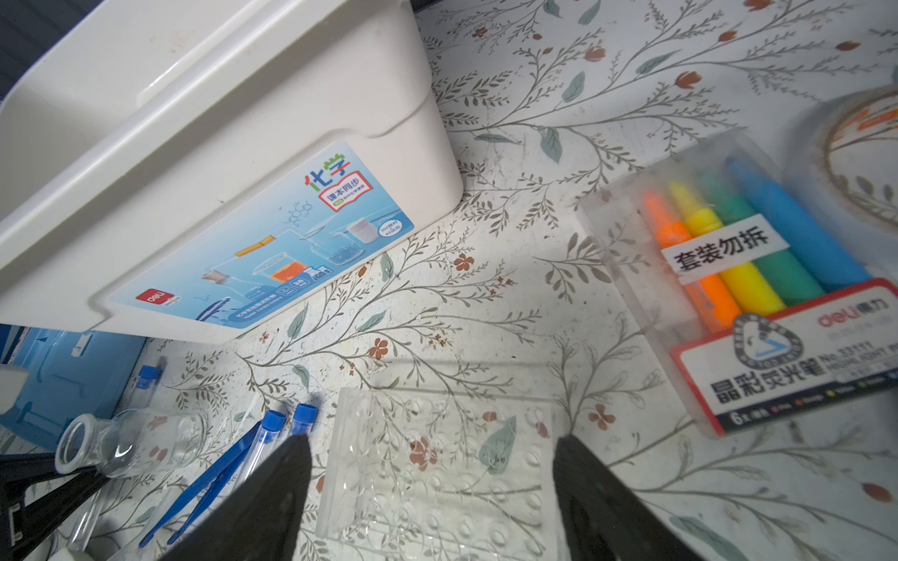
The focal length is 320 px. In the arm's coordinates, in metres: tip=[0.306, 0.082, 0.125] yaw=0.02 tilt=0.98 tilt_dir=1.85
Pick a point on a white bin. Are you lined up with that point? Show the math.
White bin: pixel (210, 131)
Going straight down, the gripper lands at: (497, 445)
Error right in the image ~ -0.083 m
Error up in the image ~ 0.116 m
Image right, in the arm's axes = (cos(yaw), sin(yaw)) = (cos(0.02), sin(0.02)) = (1.000, 0.020)
Image up, in the arm's axes = (-sin(yaw), cos(yaw)) = (-0.020, 1.000)
Move = error right * image right + error up * image up = -0.083 * (1.000, 0.020) + 0.116 * (-0.020, 1.000) = (-0.085, 0.114) m
Target = tip + move = (0.306, 0.082) + (-0.085, 0.114) = (0.221, 0.196) m
Distance to move = sqrt((-0.085)**2 + 0.114**2) = 0.142 m
Lined up (within 0.02 m)? 0.142 >= 0.02, so no
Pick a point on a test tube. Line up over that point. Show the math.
Test tube: pixel (272, 421)
Going straight down, the gripper lands at: (497, 445)
Error right in the image ~ -0.170 m
Error up in the image ~ 0.017 m
Image right, in the arm's axes = (cos(yaw), sin(yaw)) = (cos(0.02), sin(0.02)) = (1.000, 0.020)
Image up, in the arm's axes = (-sin(yaw), cos(yaw)) = (-0.020, 1.000)
Move = error right * image right + error up * image up = -0.170 * (1.000, 0.020) + 0.017 * (-0.020, 1.000) = (-0.170, 0.014) m
Target = tip + move = (0.306, 0.082) + (-0.170, 0.014) = (0.136, 0.096) m
Distance to move = sqrt((-0.170)**2 + 0.014**2) = 0.171 m
Lined up already (within 0.02 m)? 0.171 >= 0.02, so no
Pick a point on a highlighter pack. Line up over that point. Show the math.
Highlighter pack: pixel (768, 318)
Going straight down, the gripper lands at: (497, 445)
Error right in the image ~ 0.138 m
Error up in the image ~ 0.050 m
Image right, in the arm's axes = (cos(yaw), sin(yaw)) = (cos(0.02), sin(0.02)) = (1.000, 0.020)
Image up, in the arm's axes = (-sin(yaw), cos(yaw)) = (-0.020, 1.000)
Move = error right * image right + error up * image up = 0.138 * (1.000, 0.020) + 0.050 * (-0.020, 1.000) = (0.137, 0.053) m
Target = tip + move = (0.306, 0.082) + (0.137, 0.053) = (0.443, 0.135) m
Distance to move = sqrt(0.137**2 + 0.053**2) = 0.147 m
Lined up already (within 0.02 m)? 0.147 >= 0.02, so no
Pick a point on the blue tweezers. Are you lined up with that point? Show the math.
Blue tweezers: pixel (216, 476)
Going straight down, the gripper lands at: (497, 445)
Error right in the image ~ -0.224 m
Error up in the image ~ -0.019 m
Image right, in the arm's axes = (cos(yaw), sin(yaw)) = (cos(0.02), sin(0.02)) = (1.000, 0.020)
Image up, in the arm's axes = (-sin(yaw), cos(yaw)) = (-0.020, 1.000)
Move = error right * image right + error up * image up = -0.224 * (1.000, 0.020) + (-0.019) * (-0.020, 1.000) = (-0.224, -0.023) m
Target = tip + move = (0.306, 0.082) + (-0.224, -0.023) = (0.082, 0.059) m
Distance to move = sqrt((-0.224)**2 + (-0.023)**2) = 0.225 m
Lined up (within 0.02 m)? 0.225 >= 0.02, so no
